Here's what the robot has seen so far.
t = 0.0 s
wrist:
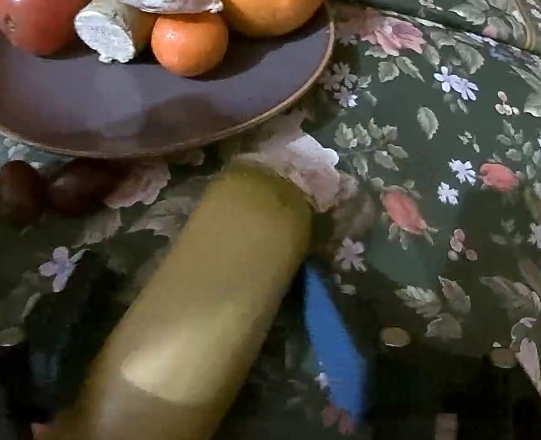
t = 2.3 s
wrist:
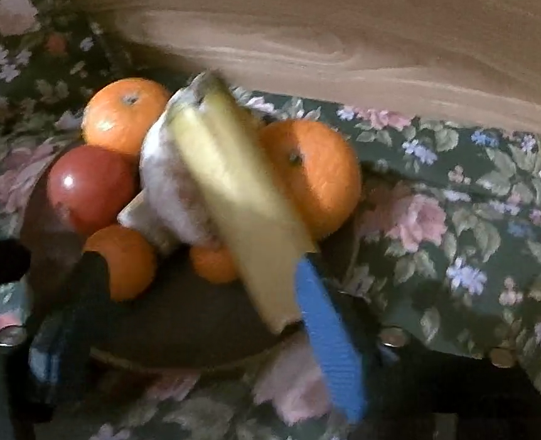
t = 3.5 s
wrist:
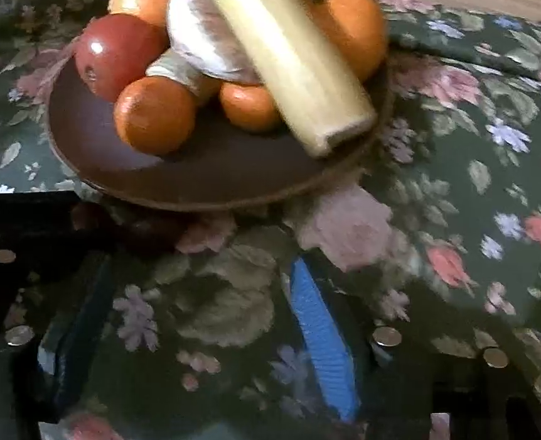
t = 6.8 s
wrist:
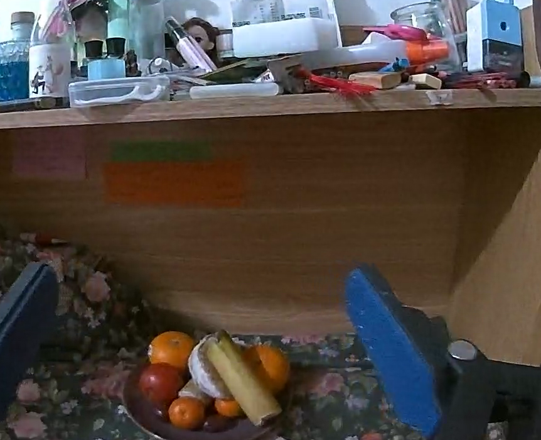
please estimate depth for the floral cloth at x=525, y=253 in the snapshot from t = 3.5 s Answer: 6.0 in
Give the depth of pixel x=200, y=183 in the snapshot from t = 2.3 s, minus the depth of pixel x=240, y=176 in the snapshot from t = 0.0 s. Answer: 1.7 in
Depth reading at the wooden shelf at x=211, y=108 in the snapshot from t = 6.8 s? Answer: 11.3 in
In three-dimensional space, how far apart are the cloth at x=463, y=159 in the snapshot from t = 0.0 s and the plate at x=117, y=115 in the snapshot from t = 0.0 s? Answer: 6.3 in
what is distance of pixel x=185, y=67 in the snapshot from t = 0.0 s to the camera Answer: 6.1 in
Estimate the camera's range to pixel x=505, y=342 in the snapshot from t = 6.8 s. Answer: 14.4 in
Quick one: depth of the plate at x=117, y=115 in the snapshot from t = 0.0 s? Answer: 6.0 in
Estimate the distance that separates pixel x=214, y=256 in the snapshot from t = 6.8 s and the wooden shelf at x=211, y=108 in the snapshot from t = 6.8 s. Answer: 12.0 in
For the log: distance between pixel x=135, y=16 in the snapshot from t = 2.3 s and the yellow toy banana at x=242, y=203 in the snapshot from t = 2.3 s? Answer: 9.8 in
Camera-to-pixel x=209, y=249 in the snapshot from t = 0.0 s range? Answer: 3.9 in
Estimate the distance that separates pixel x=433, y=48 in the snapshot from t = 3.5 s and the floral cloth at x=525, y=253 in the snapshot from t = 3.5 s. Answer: 6.2 in
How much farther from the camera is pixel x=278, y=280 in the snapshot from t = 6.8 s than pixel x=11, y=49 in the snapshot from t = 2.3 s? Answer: 13.3 in
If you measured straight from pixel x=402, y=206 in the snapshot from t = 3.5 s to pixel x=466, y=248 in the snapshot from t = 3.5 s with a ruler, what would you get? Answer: 1.4 in
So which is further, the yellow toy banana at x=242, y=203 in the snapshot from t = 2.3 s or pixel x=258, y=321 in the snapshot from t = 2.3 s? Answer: pixel x=258, y=321 in the snapshot from t = 2.3 s
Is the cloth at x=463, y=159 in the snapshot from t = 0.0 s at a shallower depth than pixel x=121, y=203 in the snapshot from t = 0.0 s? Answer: no
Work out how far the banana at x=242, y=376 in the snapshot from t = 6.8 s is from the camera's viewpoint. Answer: 14.9 in
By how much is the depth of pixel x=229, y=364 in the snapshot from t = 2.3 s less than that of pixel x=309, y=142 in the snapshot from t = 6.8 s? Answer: 13.6 in
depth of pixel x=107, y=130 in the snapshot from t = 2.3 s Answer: 8.2 in
